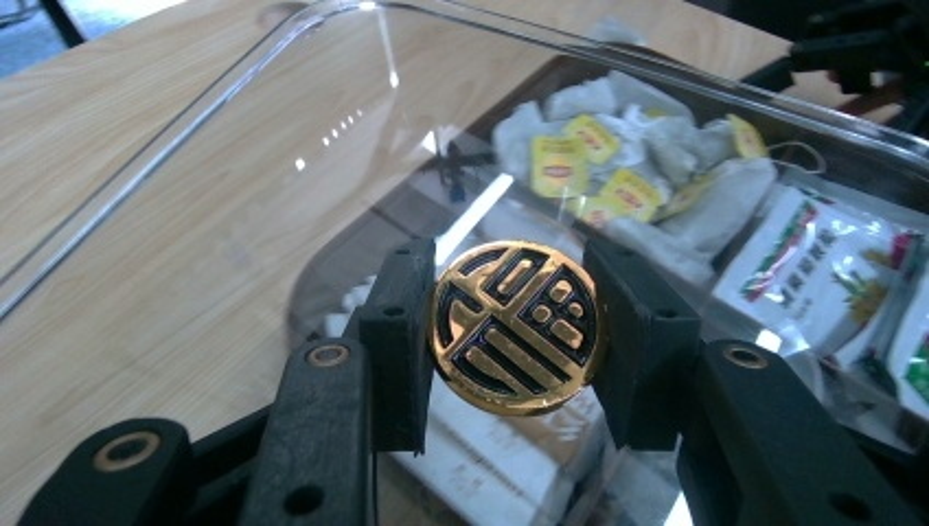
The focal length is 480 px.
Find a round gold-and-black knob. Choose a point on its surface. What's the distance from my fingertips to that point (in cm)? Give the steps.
Where the fingertips would meet: pixel (505, 294), depth ~ 11.4 cm
Round gold-and-black knob: pixel (518, 327), depth ~ 9.5 cm
Ahead = object depth - fingertip depth = 9.5 - 11.4 = -1.9 cm
Right of the fingertips ~ 0.1 cm
Down from the fingertips ~ 0.5 cm
Distance = sqrt(ahead**2 + right**2 + down**2) = sqrt((-1.9)**2 + 0.1**2 + 0.5**2) = 2.0 cm
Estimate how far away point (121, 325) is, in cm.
22.8
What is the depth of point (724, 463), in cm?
6.3
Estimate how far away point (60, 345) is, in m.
0.22
